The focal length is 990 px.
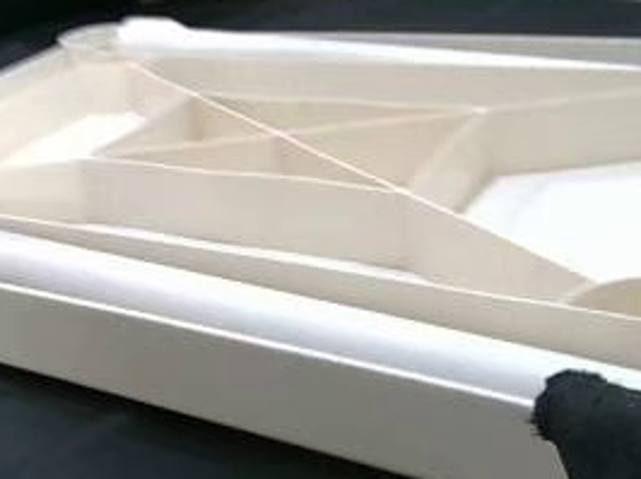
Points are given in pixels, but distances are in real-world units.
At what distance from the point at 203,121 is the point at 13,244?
0.601 feet

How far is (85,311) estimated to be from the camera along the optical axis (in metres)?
0.323

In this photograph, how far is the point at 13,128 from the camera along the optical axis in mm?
552

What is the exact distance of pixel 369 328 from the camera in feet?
0.925

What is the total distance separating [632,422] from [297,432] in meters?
0.205

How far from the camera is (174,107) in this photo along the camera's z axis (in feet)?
1.684

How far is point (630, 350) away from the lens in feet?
0.802

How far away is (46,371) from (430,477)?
0.143 m

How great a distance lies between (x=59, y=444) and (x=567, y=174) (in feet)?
0.822

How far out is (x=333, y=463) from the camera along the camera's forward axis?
296 millimetres

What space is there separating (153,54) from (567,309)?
423mm

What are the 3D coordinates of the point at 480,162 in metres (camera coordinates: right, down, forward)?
(0.069, -0.034, 0.449)

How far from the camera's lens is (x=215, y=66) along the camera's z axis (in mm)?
578

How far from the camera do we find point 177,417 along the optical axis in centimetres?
32.3

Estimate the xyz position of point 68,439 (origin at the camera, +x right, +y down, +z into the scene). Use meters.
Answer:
(-0.083, 0.066, 0.315)

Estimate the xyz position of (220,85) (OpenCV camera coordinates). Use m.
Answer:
(-0.059, -0.090, 0.574)

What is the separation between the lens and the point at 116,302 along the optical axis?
0.326 metres
